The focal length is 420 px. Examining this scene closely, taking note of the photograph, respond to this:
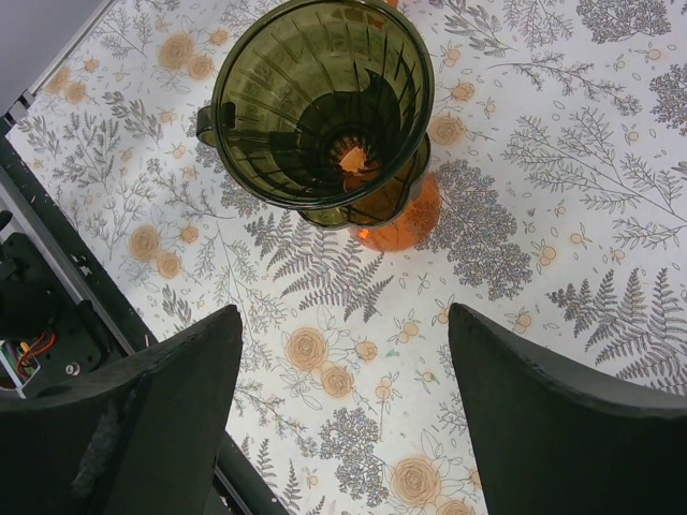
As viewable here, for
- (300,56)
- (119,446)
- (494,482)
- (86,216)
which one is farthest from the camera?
(86,216)

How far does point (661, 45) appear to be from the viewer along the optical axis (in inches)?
13.67

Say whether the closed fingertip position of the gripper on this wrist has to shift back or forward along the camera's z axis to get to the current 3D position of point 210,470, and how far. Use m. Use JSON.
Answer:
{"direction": "back", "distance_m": 0.034}

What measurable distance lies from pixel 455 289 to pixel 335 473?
0.20m

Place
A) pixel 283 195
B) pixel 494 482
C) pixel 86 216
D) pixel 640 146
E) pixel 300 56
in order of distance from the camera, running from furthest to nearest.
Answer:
1. pixel 86 216
2. pixel 640 146
3. pixel 300 56
4. pixel 283 195
5. pixel 494 482

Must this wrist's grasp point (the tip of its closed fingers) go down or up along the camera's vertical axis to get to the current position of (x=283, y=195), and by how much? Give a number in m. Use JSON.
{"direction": "up", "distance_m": 0.050}

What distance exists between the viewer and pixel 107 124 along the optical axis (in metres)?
0.48

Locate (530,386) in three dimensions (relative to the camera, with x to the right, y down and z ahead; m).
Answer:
(0.036, 0.025, 0.082)

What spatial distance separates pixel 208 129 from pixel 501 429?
18.8 centimetres

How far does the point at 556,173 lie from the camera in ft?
1.17

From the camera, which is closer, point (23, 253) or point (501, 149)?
point (501, 149)

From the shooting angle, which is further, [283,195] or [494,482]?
[283,195]

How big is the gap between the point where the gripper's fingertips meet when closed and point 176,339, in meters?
0.06

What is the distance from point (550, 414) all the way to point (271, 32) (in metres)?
0.21

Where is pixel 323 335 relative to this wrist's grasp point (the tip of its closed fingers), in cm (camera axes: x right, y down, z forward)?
(-2.1, 4.8, 24.1)

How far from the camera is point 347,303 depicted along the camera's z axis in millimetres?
388

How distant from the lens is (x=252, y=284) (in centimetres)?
41.4

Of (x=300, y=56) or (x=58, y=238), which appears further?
(x=58, y=238)

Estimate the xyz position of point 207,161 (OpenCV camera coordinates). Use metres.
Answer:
(-0.148, -0.107, 0.445)

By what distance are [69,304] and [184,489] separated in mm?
454

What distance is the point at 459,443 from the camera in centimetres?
34.9

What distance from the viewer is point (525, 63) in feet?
1.23

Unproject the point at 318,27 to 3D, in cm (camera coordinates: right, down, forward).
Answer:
(-1.5, -11.6, 20.6)

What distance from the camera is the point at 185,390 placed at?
9.7 centimetres

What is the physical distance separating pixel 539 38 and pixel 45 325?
1.883 ft

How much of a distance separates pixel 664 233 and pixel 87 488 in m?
0.40

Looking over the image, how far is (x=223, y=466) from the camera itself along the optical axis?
1.322 ft
